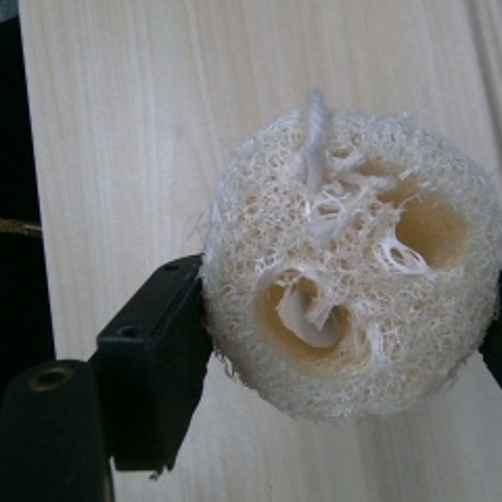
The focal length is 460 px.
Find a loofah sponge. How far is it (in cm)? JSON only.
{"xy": [356, 222], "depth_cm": 8.2}
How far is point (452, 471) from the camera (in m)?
0.19
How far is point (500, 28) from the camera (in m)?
0.21
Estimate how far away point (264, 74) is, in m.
0.21
